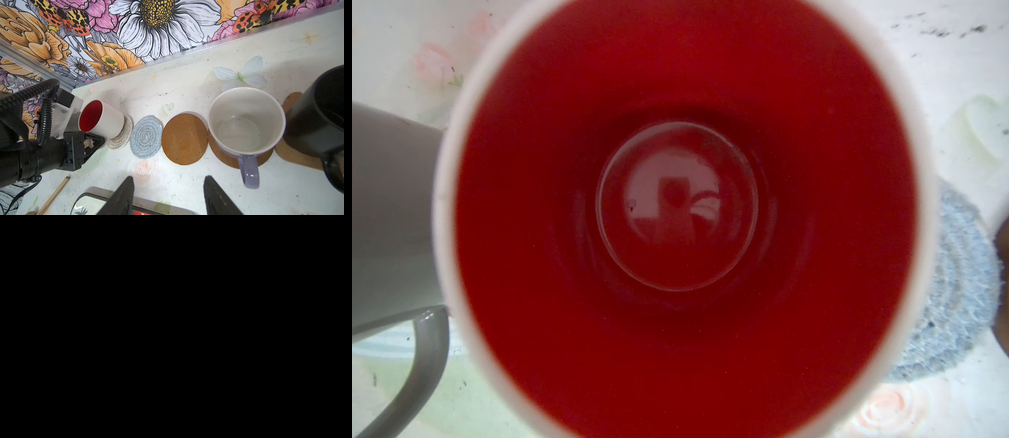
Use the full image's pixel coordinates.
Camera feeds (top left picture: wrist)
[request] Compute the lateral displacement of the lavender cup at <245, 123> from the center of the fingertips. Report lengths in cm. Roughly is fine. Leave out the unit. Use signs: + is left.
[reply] -15
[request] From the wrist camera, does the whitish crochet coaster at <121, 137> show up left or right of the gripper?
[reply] left
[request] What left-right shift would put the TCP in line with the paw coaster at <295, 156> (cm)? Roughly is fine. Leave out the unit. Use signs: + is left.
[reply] -20
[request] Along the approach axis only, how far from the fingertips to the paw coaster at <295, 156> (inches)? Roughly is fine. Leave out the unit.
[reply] 3
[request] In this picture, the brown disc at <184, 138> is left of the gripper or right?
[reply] right
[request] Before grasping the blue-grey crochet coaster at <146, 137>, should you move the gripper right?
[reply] no
